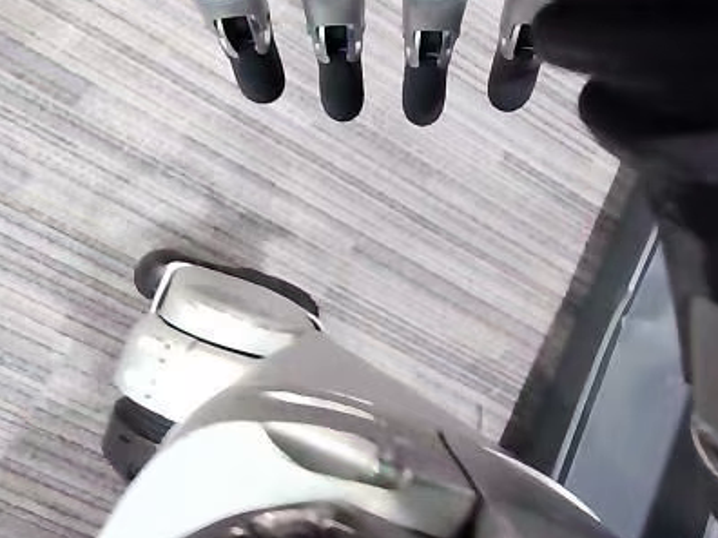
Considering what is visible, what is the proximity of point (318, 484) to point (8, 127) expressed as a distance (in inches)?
22.82

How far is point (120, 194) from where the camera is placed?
572 millimetres

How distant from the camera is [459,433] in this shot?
0.500 feet

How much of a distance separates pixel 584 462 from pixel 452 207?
0.301m

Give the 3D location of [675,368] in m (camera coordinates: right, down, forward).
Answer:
(0.314, 0.099, 0.528)

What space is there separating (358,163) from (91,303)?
0.996 ft

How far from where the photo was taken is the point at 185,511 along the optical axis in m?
0.114

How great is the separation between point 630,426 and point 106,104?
0.604 metres

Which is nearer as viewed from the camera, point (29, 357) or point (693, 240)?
point (693, 240)

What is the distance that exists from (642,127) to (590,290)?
0.625m

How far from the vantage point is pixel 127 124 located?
0.577 m

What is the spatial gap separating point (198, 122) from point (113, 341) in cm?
23.6

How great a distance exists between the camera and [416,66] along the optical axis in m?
0.172

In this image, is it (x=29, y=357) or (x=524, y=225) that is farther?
(x=524, y=225)

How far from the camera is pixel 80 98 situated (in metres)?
0.570

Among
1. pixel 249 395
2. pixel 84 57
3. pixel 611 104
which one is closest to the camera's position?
pixel 611 104

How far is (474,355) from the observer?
629 millimetres

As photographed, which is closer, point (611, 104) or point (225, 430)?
point (611, 104)

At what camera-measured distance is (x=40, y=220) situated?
557 millimetres

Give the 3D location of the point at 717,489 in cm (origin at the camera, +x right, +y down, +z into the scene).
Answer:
(6.3, 3.9, 9.4)

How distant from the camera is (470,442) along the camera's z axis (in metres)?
0.146

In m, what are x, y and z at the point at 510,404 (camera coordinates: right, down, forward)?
(0.176, 0.156, 0.632)

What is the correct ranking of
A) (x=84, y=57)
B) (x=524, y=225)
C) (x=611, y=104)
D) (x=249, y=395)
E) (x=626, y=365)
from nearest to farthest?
(x=611, y=104)
(x=249, y=395)
(x=626, y=365)
(x=84, y=57)
(x=524, y=225)
